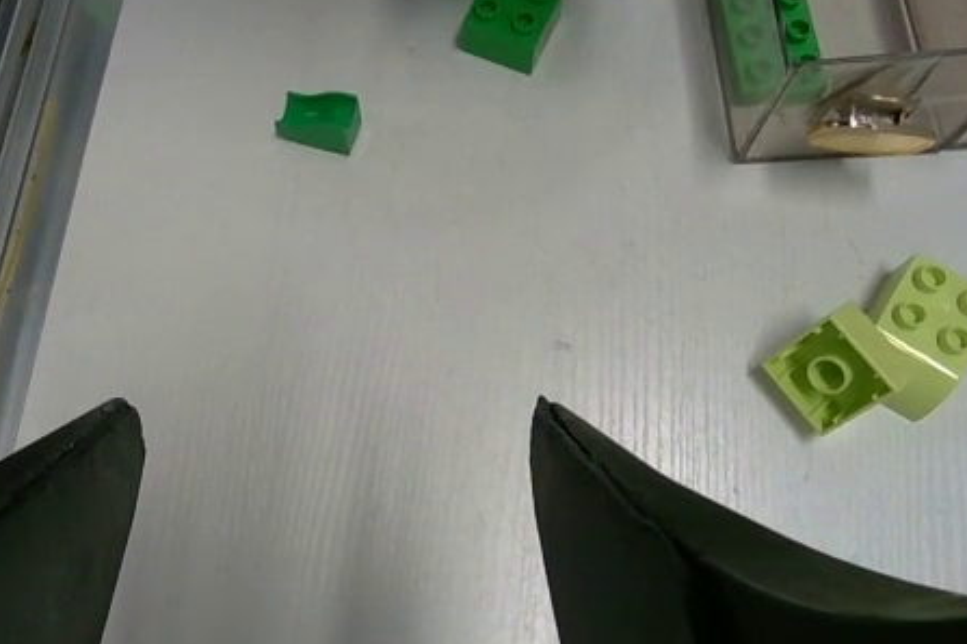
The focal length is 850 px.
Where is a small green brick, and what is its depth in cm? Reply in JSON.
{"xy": [511, 18], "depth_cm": 33.9}
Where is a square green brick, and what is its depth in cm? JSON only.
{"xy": [838, 368], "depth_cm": 28.2}
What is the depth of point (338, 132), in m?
0.335
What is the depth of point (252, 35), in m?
0.371
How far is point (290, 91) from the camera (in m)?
0.347
